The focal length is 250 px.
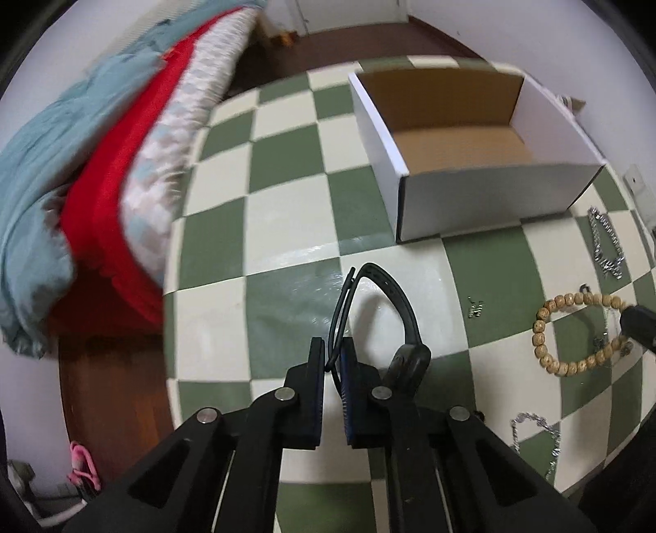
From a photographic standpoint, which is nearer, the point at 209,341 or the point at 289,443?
the point at 289,443

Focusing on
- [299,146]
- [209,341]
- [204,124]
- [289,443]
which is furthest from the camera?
[204,124]

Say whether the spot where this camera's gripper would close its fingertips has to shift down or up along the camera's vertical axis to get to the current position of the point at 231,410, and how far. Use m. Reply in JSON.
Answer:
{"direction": "down", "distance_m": 0.060}

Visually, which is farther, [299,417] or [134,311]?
[134,311]

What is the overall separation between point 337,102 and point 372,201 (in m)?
0.146

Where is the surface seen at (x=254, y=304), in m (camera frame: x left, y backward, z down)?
(0.054, -0.174, 0.018)

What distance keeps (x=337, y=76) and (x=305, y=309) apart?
0.296 m

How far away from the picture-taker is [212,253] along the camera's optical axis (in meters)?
0.196

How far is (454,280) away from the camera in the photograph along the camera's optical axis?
0.152m

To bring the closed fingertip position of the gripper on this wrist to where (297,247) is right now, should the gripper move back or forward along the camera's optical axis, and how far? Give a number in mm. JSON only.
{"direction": "forward", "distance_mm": 51}

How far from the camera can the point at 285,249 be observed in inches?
7.20

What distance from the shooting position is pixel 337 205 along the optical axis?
18.6cm

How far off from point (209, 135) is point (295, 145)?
140 millimetres

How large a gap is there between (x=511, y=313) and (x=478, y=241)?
5.6 centimetres

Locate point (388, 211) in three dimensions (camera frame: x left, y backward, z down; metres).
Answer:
(-0.041, -0.169, -0.047)

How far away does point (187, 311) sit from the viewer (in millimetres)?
184

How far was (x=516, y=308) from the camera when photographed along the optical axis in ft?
0.447

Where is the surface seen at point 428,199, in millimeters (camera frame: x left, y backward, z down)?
(-53, -123, -43)

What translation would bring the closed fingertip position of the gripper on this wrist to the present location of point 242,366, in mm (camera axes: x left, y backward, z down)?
(61, -31, 27)

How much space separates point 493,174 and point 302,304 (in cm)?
14.3

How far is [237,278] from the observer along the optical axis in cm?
18.3

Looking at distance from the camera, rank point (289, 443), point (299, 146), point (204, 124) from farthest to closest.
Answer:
point (204, 124) → point (299, 146) → point (289, 443)

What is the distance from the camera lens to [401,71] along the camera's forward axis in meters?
0.140

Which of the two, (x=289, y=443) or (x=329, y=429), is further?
(x=329, y=429)

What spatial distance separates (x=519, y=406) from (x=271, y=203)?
9.58 inches

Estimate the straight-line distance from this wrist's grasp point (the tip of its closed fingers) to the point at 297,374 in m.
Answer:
0.040

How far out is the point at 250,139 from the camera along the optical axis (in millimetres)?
235
